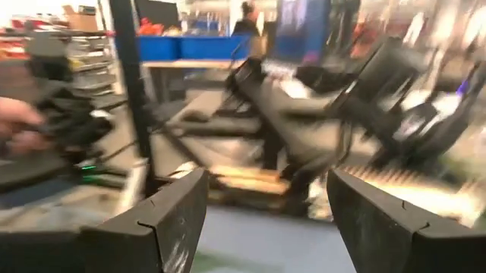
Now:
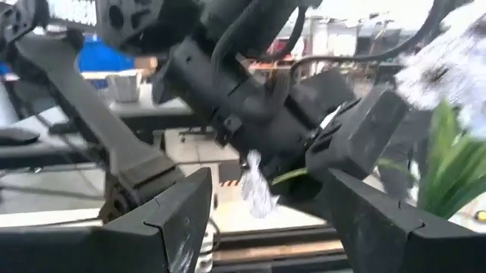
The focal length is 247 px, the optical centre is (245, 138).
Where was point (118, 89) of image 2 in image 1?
hidden
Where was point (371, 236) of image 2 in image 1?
on the gripper
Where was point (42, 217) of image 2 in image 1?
[225, 170]
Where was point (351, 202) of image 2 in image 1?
on the gripper
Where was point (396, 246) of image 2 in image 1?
on the gripper
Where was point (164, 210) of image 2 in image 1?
on the gripper
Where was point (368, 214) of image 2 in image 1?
on the gripper
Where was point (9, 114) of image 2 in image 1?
[154, 89]
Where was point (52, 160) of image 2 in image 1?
[218, 135]
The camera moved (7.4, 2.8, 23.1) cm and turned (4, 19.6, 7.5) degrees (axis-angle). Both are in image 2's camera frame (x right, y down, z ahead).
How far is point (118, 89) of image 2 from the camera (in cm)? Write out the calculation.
In image 1: hidden, so can't triangulate
Depth ≈ 69.2 cm
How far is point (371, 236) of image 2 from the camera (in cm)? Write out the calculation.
In image 1: it moves with the camera, so can't triangulate
Depth ≈ 7.3 cm
